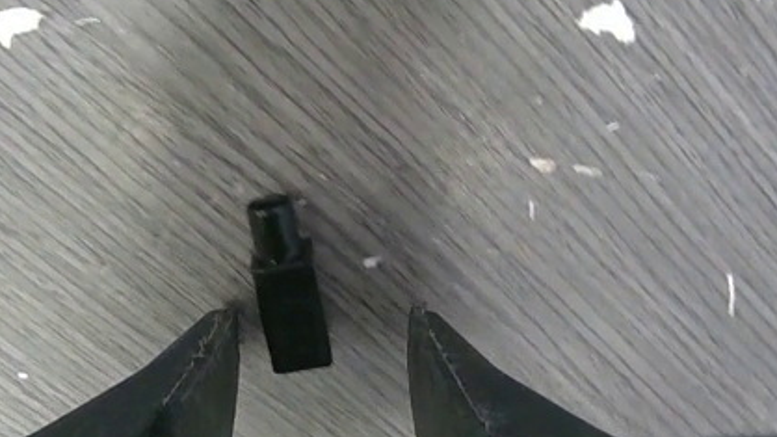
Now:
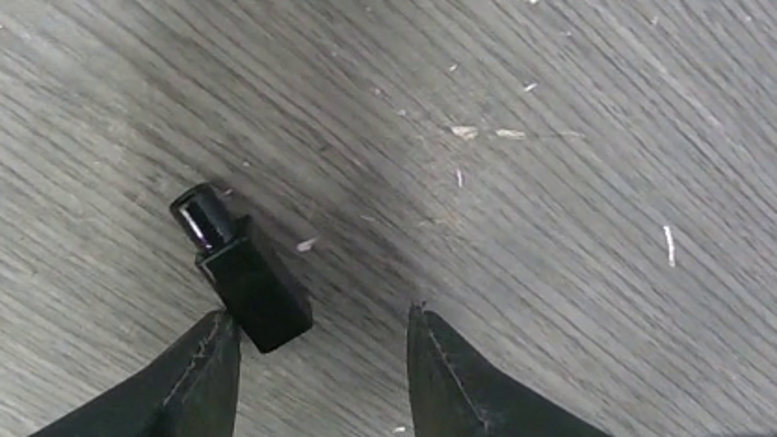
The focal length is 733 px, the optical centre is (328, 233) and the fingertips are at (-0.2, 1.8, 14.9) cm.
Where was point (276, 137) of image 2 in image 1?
[355, 153]
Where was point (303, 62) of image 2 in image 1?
[392, 82]
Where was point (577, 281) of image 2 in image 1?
[634, 321]
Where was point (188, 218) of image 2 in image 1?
[262, 226]
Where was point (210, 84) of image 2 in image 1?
[297, 95]
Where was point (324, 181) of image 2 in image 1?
[397, 200]
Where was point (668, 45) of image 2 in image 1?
[754, 97]
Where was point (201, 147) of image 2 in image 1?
[280, 156]
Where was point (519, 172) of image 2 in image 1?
[591, 208]
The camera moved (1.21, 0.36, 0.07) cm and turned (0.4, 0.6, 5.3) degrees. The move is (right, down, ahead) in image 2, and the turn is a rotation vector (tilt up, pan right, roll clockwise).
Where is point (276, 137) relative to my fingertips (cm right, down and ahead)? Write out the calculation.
In image 1: (355, 153)
Lens distortion: small
Without the rotation = (355, 153) rotated by (-0.4, -0.6, -5.3) degrees = (340, 156)
Disparity in x = 340 - 276 = 64 px
Pixels from centre = 340 - 328 = 12 px
Depth = (focal length × move right - pixels from centre × move ahead) / disparity = (733 × 1.21 - 12 × 0.07) / 64 = (886.93 - 0.84) / 64 = 886.09 / 64 = 13.8 cm
Right of the camera = (x - centre x) × depth / focal length = (276 - 328) × 13.8 / 733 = -1.0 cm
Down from the camera = (y - centre y) × depth / focal length = (137 - 233) × 13.8 / 733 = -1.8 cm
Offset = (right, down, depth) - fingertips = (-1.0, -1.8, 13.8) - (-0.2, 1.8, 14.9) = (-0.8, -3.6, -1.1) cm
Is that point where the fingertips would close? no
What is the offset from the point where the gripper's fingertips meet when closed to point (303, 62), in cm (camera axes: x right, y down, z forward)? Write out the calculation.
In image 1: (392, 82)
Lens distortion: small
Without the rotation = (392, 82) rotated by (-0.4, -0.6, -5.3) degrees = (370, 83)
Disparity in x = 370 - 303 = 67 px
Pixels from centre = 370 - 328 = 42 px
Depth = (focal length × move right - pixels from centre × move ahead) / disparity = (733 × 1.21 - 42 × 0.07) / 67 = (886.93 - 2.94) / 67 = 883.99 / 67 = 13.2 cm
Right of the camera = (x - centre x) × depth / focal length = (303 - 328) × 13.2 / 733 = -0.5 cm
Down from the camera = (y - centre y) × depth / focal length = (62 - 233) × 13.2 / 733 = -3.1 cm
Offset = (right, down, depth) - fingertips = (-0.5, -3.1, 13.2) - (-0.2, 1.8, 14.9) = (-0.3, -4.9, -1.7) cm
Is that point where the fingertips would close? no
